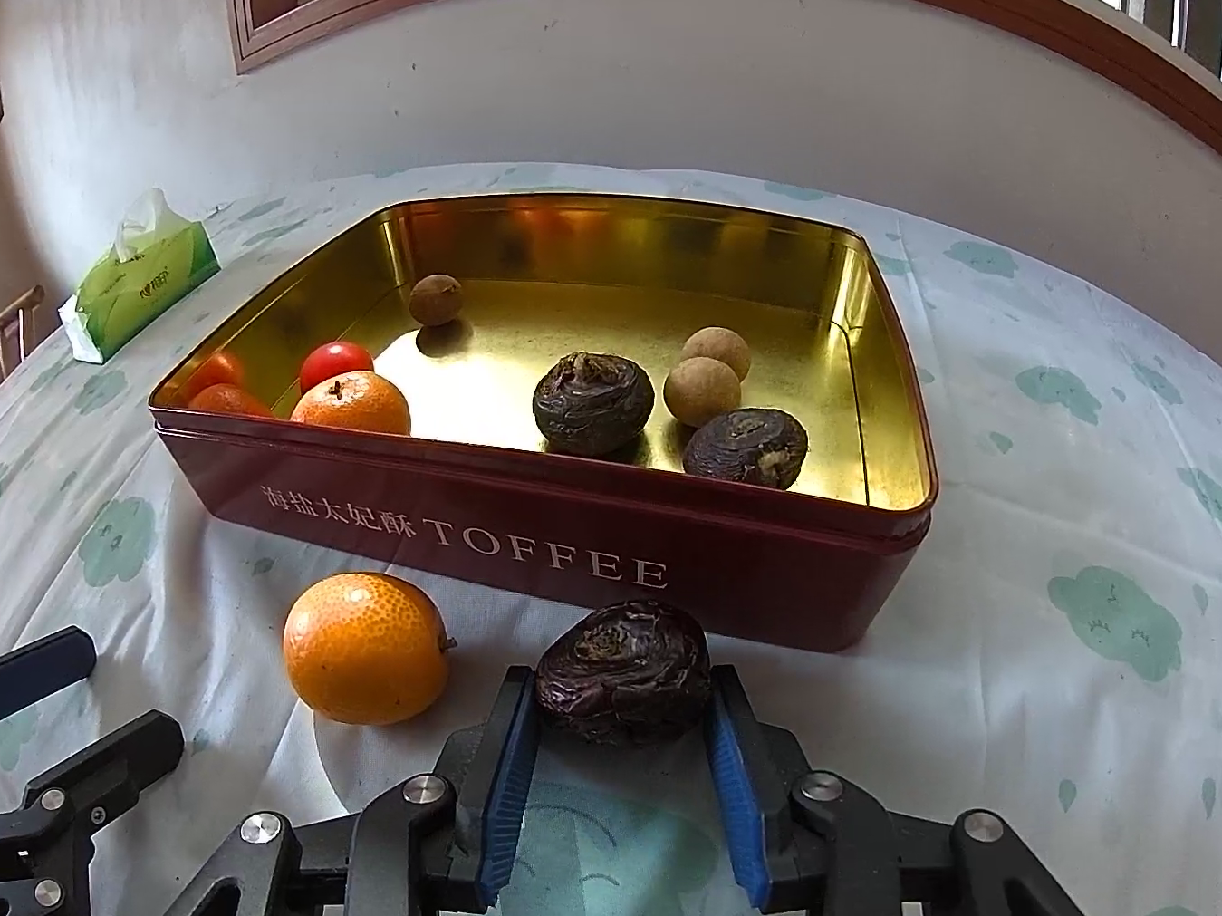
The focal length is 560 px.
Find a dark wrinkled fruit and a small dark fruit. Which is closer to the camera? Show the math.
Dark wrinkled fruit: at (630, 676), depth: about 10.5 cm
Small dark fruit: at (760, 447), depth: about 14.6 cm
Depths: 10.5 < 14.6
Closer to the camera: dark wrinkled fruit
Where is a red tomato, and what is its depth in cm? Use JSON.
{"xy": [328, 361], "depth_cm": 17.9}
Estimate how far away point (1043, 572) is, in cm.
14.8
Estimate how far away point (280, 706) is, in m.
0.125
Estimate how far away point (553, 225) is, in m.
0.237
